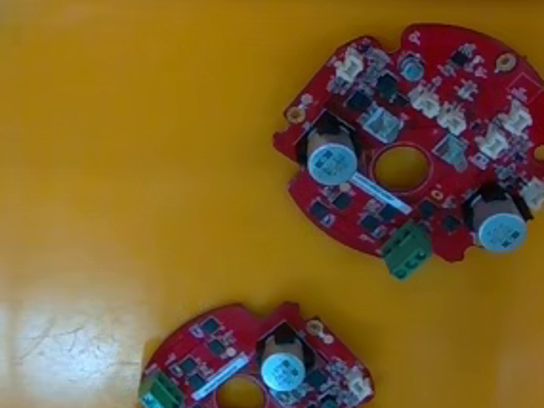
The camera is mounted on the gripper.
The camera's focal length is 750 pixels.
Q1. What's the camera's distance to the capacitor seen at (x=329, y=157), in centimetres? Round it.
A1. 24 centimeters

